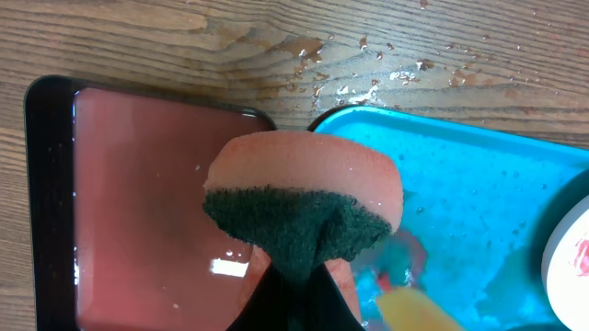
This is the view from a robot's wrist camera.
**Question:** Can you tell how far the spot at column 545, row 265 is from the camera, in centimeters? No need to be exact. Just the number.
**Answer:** 27

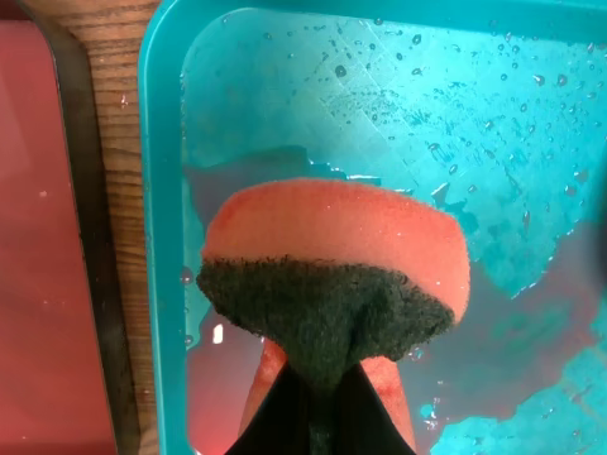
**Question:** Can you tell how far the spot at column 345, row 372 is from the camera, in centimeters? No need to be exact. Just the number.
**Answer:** 8

